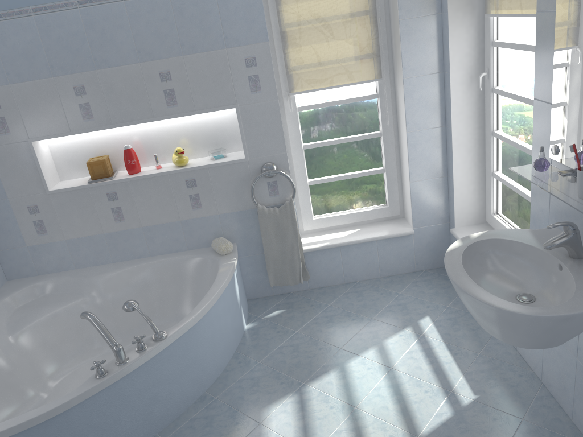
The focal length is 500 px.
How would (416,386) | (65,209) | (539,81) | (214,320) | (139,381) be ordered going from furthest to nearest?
1. (65,209)
2. (214,320)
3. (416,386)
4. (139,381)
5. (539,81)

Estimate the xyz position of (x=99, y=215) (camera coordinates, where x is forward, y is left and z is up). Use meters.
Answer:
(3.24, 1.23, 0.02)

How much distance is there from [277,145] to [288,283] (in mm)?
935

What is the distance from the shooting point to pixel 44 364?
296 cm

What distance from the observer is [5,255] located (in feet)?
10.8

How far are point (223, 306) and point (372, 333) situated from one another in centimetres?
89

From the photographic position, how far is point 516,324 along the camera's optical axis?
1.61 metres

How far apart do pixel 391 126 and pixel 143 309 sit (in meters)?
2.02

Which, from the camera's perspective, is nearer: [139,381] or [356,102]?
[139,381]

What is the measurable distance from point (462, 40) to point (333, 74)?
2.55 ft

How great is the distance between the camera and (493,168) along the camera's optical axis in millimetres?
3067

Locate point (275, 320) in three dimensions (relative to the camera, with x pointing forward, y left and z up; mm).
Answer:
(3257, 101, -656)

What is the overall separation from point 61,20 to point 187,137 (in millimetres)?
962

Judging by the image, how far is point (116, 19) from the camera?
2821 mm

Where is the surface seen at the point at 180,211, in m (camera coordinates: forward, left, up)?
(3.27, 0.72, 0.05)

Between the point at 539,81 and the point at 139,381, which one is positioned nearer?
the point at 539,81

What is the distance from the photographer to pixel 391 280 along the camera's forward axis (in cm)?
349

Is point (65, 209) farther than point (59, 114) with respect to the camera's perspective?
Yes

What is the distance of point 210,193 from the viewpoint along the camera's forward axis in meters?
3.24

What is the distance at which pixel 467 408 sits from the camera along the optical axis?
2.34 meters

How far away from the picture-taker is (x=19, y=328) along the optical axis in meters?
2.93

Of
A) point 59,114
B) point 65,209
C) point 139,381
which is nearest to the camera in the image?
point 139,381

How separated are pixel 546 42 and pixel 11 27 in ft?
8.86
